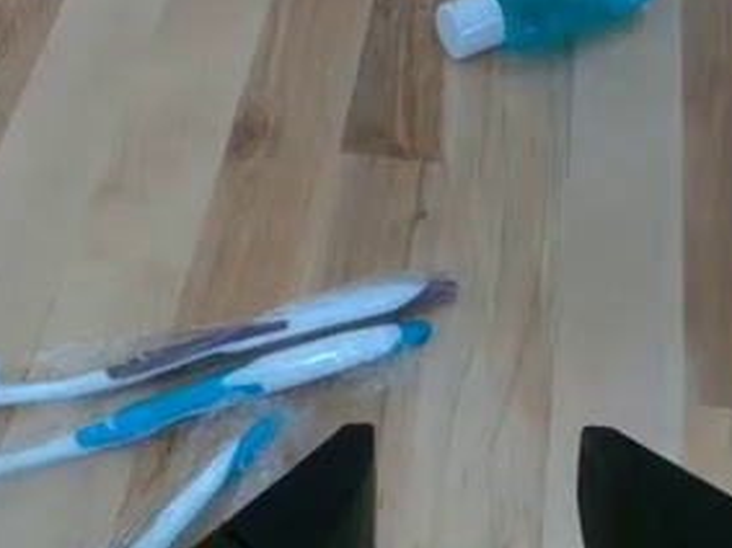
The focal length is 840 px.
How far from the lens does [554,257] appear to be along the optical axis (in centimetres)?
30.4

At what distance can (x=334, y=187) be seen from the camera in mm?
320

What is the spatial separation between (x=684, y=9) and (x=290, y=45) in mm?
170

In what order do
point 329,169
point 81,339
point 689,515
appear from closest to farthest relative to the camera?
point 689,515, point 81,339, point 329,169

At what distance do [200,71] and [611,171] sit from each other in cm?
17.0

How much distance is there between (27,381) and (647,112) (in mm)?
254

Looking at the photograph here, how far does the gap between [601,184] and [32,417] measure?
21.9cm

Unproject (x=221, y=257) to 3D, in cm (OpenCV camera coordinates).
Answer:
(-5.2, -0.6, 30.6)

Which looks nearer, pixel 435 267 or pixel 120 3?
pixel 435 267

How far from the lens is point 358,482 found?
86mm

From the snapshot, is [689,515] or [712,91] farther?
[712,91]

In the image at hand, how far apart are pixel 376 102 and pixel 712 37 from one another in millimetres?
147

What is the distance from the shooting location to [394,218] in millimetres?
313

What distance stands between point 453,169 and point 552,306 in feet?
0.221

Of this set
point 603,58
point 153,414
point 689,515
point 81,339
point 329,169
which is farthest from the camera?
point 603,58

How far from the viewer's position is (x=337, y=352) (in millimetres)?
279

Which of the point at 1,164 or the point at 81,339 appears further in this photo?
the point at 1,164

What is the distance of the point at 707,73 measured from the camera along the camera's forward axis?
13.57 inches

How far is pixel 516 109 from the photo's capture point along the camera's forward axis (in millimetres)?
337

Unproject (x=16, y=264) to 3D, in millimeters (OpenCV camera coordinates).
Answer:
(-125, -3, 306)

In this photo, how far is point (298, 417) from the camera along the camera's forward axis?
0.275 meters

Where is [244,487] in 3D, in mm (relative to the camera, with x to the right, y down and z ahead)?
(-38, 67, 263)

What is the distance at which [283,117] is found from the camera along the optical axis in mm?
337
